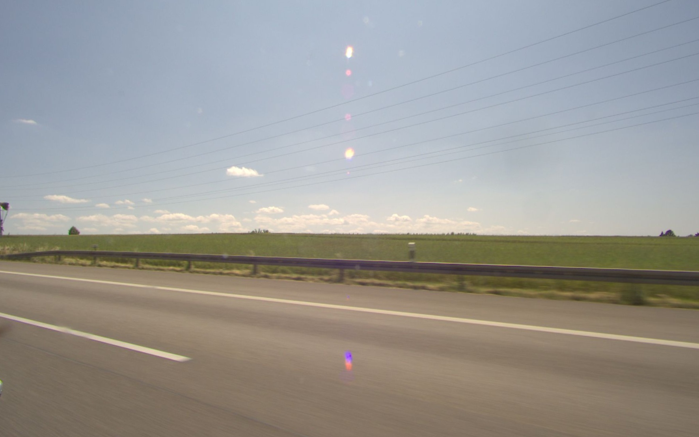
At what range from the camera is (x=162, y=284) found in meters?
12.1

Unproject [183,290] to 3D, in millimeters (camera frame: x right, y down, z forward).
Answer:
(-4594, 1926, 10591)

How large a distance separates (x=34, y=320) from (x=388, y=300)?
7.02 meters

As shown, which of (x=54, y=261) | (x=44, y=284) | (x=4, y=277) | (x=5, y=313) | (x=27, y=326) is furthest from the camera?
(x=54, y=261)

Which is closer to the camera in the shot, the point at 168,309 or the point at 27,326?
the point at 27,326

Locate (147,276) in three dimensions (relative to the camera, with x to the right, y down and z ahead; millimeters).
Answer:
(-7557, 2095, 14309)

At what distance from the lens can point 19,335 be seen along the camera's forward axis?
5748 mm

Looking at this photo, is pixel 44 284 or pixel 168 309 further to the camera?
pixel 44 284

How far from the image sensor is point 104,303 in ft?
28.1

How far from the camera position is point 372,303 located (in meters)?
8.67

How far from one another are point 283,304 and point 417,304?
2.95m

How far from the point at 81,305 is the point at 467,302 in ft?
28.2

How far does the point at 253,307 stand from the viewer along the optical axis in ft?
26.2

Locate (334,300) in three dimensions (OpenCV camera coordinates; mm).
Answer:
(-344, 1850, 9039)

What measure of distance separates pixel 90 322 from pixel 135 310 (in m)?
1.17

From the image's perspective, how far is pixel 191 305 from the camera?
8320mm

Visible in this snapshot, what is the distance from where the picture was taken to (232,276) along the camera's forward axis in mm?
14390

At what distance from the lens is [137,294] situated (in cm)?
988

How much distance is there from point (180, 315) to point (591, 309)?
8327mm

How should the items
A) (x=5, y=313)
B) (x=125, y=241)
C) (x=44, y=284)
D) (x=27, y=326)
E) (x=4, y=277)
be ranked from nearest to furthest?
(x=27, y=326) → (x=5, y=313) → (x=44, y=284) → (x=4, y=277) → (x=125, y=241)

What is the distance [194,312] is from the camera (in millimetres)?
7510

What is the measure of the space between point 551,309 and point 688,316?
233 centimetres

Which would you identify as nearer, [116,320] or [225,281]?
[116,320]
